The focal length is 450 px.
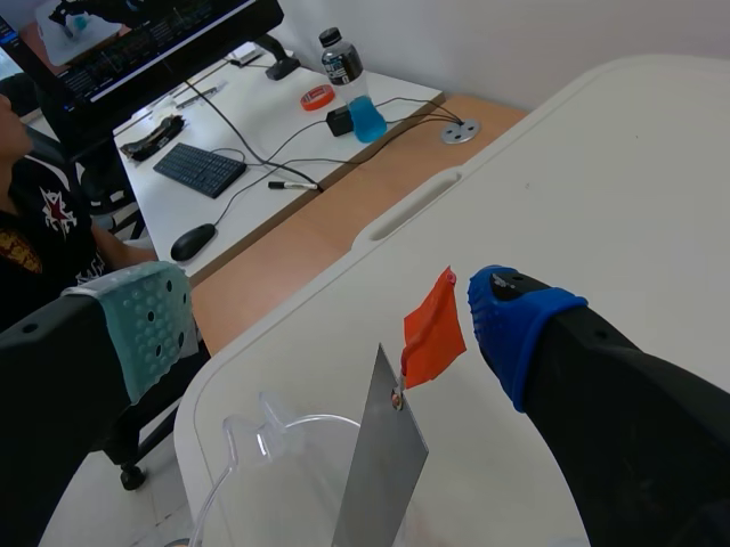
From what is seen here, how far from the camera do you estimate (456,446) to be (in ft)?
0.829

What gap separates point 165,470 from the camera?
1.459m

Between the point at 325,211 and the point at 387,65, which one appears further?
the point at 387,65

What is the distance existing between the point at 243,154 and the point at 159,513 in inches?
44.41

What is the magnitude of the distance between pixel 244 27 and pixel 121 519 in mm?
1508

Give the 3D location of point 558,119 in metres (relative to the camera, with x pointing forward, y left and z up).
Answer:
(0.400, -0.168, 0.137)

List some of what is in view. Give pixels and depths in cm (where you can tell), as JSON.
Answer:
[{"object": "metal plate", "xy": [381, 467]}, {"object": "white desk", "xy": [262, 125], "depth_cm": 116.2}]

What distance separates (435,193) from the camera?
42.0 centimetres

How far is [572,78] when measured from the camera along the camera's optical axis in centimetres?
66.9

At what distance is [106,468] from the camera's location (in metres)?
1.572

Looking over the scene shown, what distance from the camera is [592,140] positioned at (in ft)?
1.205

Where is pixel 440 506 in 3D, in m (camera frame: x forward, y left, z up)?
(0.235, -0.037, -0.125)

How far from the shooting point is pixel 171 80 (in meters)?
1.055

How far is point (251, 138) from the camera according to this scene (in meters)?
1.132

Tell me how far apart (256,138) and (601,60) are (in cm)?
79.8

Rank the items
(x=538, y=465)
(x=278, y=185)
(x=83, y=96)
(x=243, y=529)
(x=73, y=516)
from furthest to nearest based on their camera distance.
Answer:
1. (x=73, y=516)
2. (x=83, y=96)
3. (x=278, y=185)
4. (x=243, y=529)
5. (x=538, y=465)

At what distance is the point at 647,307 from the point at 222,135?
46.47 inches

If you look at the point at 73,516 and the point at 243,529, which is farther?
the point at 73,516
